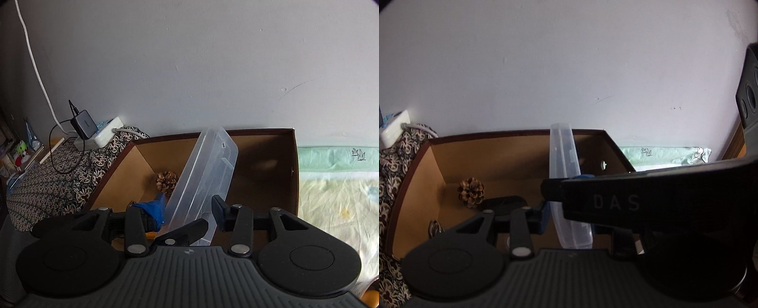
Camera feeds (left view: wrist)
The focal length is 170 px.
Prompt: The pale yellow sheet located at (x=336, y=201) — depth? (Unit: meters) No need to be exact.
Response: Approx. 0.21 meters

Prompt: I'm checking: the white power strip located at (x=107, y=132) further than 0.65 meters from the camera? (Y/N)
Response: N

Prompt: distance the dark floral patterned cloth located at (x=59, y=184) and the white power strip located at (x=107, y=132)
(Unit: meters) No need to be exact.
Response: Approx. 0.18 meters

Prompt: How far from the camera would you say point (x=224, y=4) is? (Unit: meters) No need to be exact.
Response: Approx. 0.17 meters

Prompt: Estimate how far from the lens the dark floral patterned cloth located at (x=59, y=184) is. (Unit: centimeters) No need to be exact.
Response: Approx. 34 centimeters

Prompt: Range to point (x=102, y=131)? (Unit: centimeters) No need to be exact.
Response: Approx. 38 centimeters

